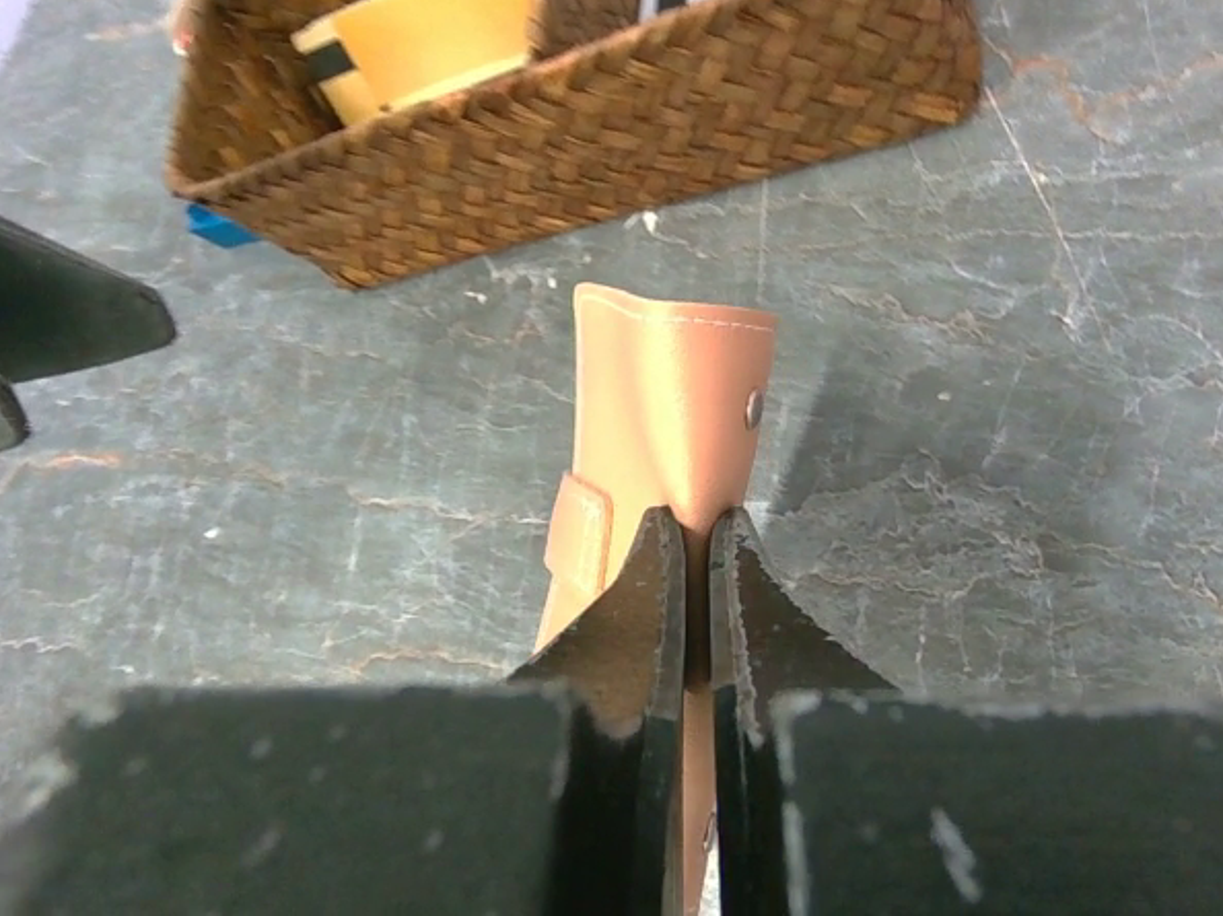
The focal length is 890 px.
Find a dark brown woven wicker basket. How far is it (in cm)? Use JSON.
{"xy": [810, 66], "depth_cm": 24.2}
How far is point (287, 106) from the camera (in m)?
0.349
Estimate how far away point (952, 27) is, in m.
0.240
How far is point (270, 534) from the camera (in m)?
0.345
